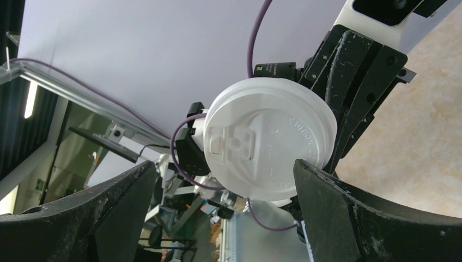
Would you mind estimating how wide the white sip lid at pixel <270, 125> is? Around 79 mm, I'd say.
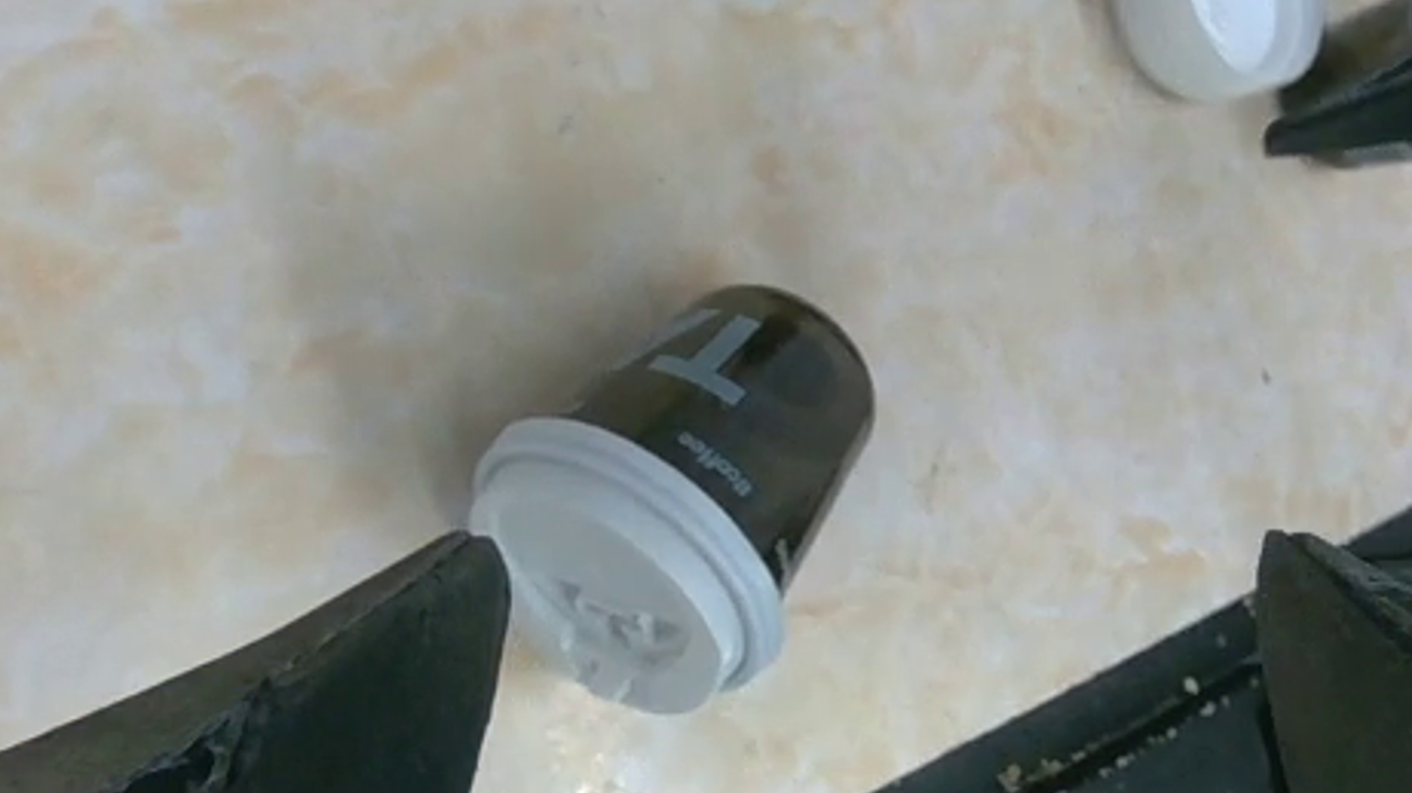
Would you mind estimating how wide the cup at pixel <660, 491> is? Around 78 mm, I'd say.
